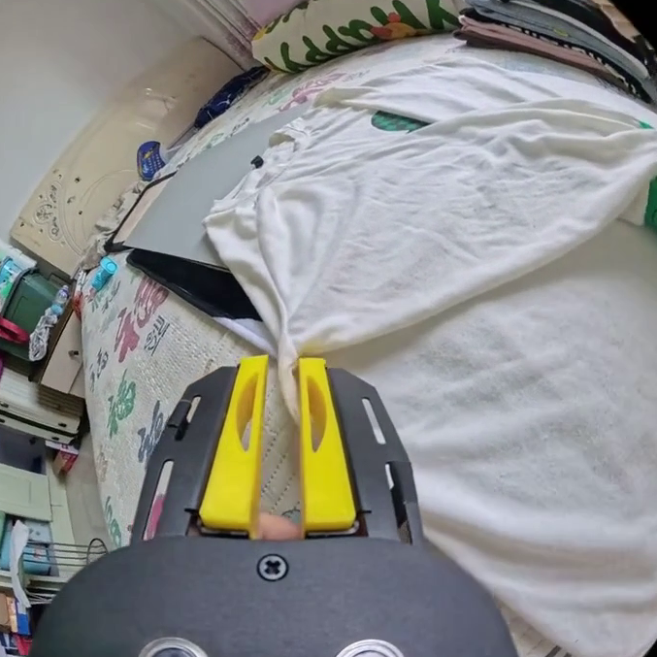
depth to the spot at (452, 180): 387 mm
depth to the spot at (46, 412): 2012 mm
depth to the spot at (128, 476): 475 mm
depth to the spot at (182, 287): 685 mm
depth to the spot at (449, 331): 308 mm
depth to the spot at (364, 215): 447 mm
